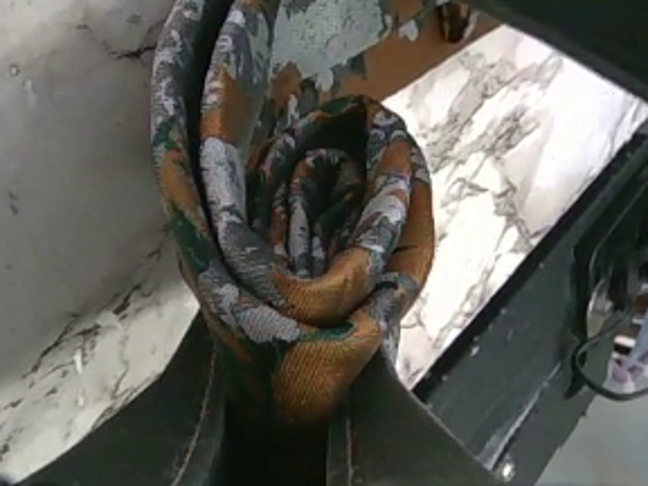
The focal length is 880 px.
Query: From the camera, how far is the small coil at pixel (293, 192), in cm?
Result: ~14.0 cm
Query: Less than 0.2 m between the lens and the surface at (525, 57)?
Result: No
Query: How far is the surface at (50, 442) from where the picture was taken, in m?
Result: ~0.169 m
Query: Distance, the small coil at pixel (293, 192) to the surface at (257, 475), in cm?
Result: ~5.3 cm
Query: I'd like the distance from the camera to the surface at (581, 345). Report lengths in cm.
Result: ~43.0 cm
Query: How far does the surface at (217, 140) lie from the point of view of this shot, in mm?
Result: ~124 mm
